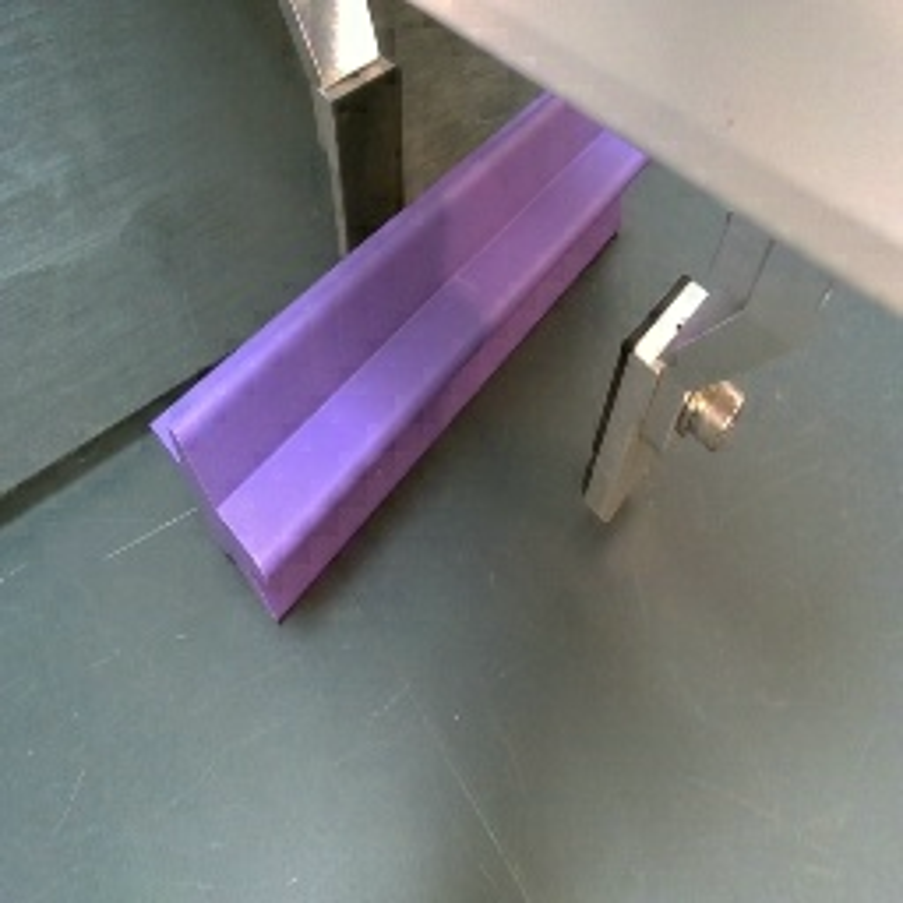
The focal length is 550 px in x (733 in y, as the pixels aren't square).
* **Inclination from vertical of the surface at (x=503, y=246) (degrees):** 86°
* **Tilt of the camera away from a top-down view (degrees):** 39°
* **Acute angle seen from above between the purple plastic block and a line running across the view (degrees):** 45°
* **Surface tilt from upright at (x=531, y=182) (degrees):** 16°
